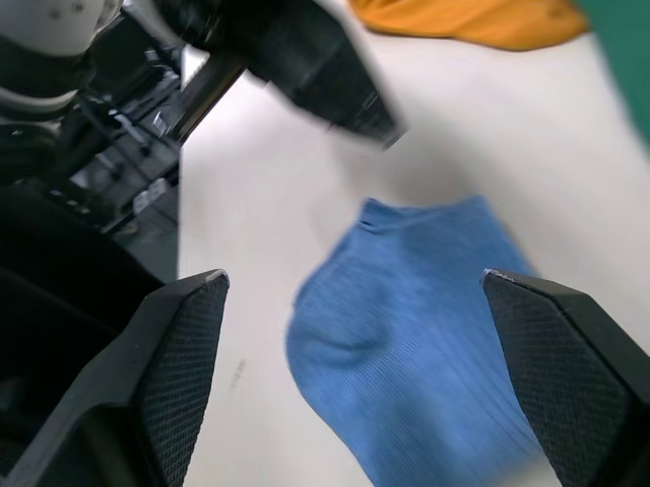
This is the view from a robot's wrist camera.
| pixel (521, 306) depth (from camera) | 8.3 cm |
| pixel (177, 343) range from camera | 6.8 cm |
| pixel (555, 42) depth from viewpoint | 21.7 cm |
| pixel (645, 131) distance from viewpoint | 16.0 cm |
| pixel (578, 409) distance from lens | 6.5 cm |
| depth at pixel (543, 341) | 7.4 cm |
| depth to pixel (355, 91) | 12.0 cm |
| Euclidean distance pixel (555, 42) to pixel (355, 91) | 16.6 cm |
